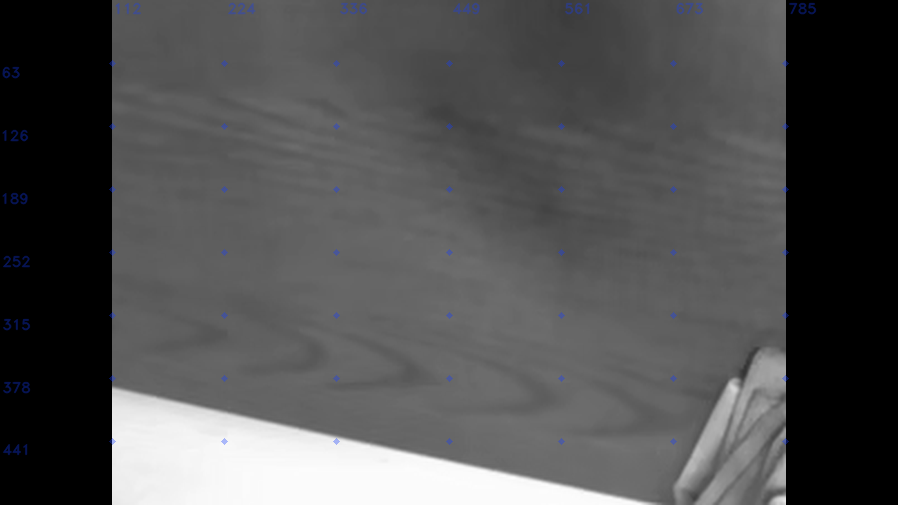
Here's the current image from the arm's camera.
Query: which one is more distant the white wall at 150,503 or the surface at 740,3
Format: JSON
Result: {"result": "white wall at 150,503"}
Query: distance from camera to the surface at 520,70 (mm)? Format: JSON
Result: {"result_mm": 450}
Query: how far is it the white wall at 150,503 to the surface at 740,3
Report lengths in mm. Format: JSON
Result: {"result_mm": 647}
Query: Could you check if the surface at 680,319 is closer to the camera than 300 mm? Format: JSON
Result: {"result": false}
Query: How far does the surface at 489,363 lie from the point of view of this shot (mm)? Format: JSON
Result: {"result_mm": 599}
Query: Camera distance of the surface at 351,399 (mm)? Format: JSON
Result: {"result_mm": 672}
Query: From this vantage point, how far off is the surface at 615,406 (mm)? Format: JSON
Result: {"result_mm": 586}
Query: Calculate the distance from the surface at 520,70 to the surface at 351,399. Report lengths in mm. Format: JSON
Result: {"result_mm": 360}
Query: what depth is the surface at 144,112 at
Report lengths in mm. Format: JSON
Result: {"result_mm": 555}
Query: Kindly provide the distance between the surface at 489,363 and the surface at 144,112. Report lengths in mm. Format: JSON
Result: {"result_mm": 340}
